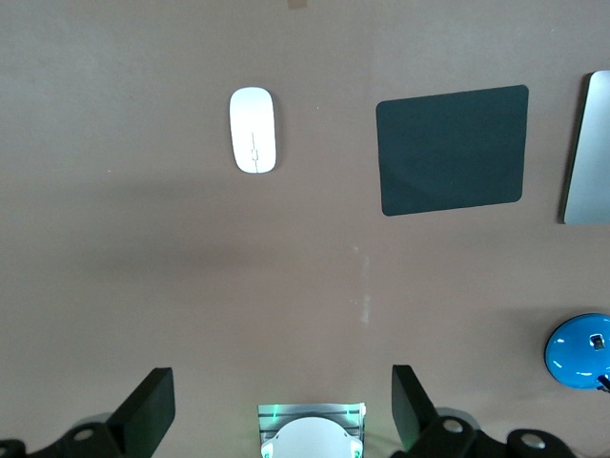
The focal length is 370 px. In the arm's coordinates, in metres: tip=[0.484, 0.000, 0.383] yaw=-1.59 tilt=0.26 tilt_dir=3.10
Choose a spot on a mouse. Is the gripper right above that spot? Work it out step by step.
Mouse: at (251, 107)
Where the gripper would land: (301, 184)
Error right in the image ≈ -0.065 m
Error up in the image ≈ 0.107 m
Image right, in the arm's axes = (cos(yaw), sin(yaw)) = (cos(-1.59), sin(-1.59)) = (-0.019, -1.000)
Image up, in the arm's axes = (-sin(yaw), cos(yaw)) = (1.000, -0.019)
Move = error right × image right + error up × image up = -0.065 × (-0.019, -1.000) + 0.107 × (1.000, -0.019) = (0.108, 0.063) m
Target = tip + move = (0.484, 0.000) + (0.108, 0.063) = (0.592, 0.063) m
Distance to move = √(0.108² + 0.063²) = 0.125 m
Lined up (within 0.02 m)? 0.125 ≥ 0.02, so no
